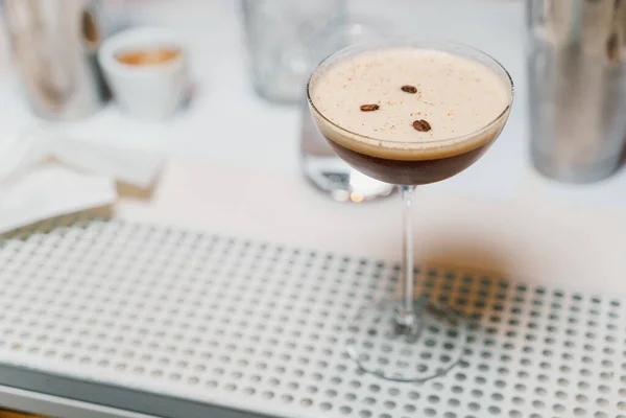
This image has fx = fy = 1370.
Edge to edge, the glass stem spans 6 mm.
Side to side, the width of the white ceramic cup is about 63 mm.
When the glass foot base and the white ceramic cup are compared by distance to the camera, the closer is the glass foot base.
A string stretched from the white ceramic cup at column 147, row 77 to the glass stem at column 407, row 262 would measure 248 mm.
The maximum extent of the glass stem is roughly 78 mm.
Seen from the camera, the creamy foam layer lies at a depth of 689 mm.
